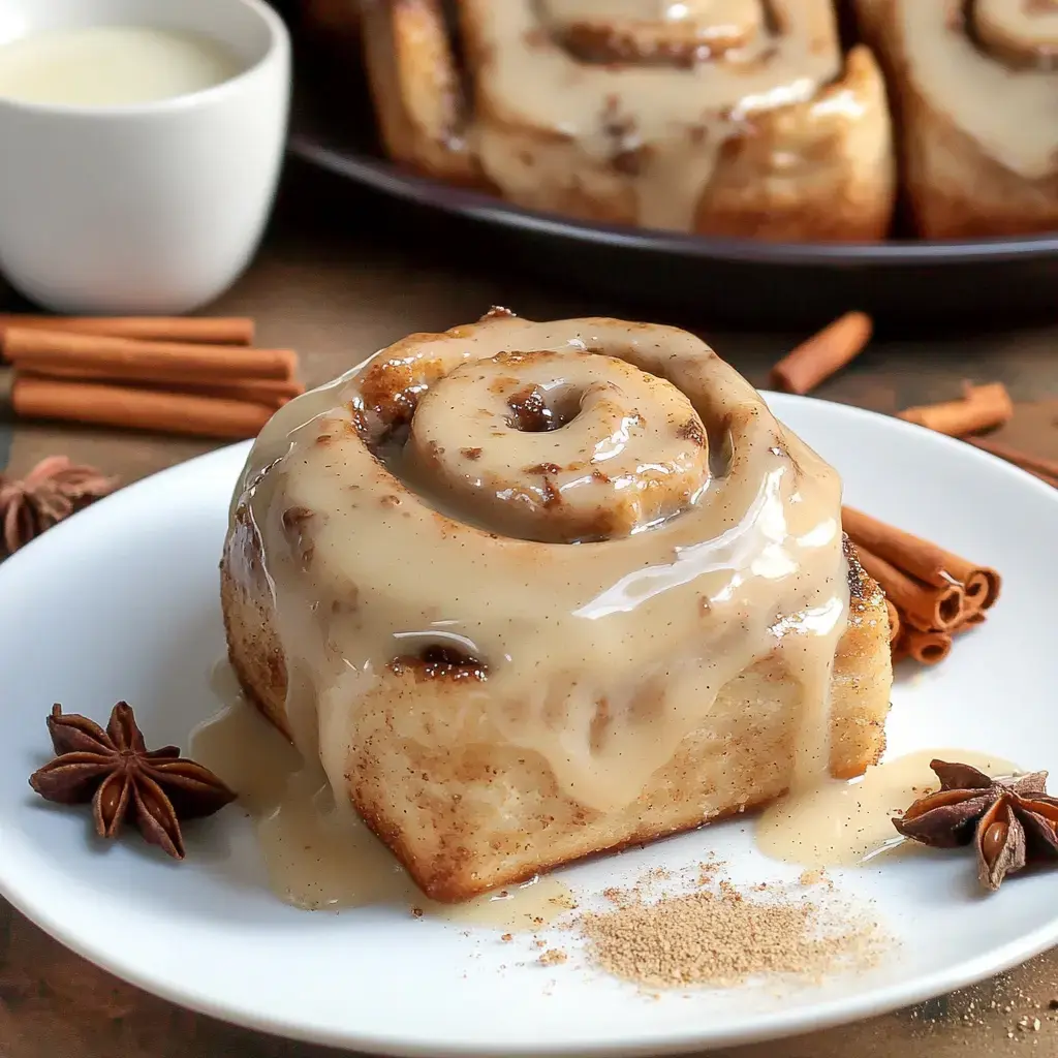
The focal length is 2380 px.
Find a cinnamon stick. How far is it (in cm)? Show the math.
Location: (178, 383)
Opposite edges: (14, 372), (301, 394)
Apparent span = √((301 − 14)² + (394 − 372)²) = 288 px
Physical span ≈ 5.9 cm
Distance from the camera = focal length × physical span ÷ apparent span = 2380 × 5.9 ÷ 288 = 48.8 cm
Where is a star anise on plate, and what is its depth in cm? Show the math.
Location: (127, 778)
Opposite edges: (53, 744), (212, 813)
Apparent span = √((212 − 53)² + (813 − 744)²) = 173 px
Physical span ≈ 2.5 cm
Distance from the camera = focal length × physical span ÷ apparent span = 2380 × 2.5 ÷ 173 = 34.4 cm
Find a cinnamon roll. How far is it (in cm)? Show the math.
Location: (549, 596)
Opposite edges: (226, 548), (888, 649)
Apparent span = √((888 − 226)² + (649 − 548)²) = 670 px
Physical span ≈ 9.6 cm
Distance from the camera = focal length × physical span ÷ apparent span = 2380 × 9.6 ÷ 670 = 34.1 cm
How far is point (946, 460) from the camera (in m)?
0.409
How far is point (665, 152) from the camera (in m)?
0.497
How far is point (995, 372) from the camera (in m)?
0.512
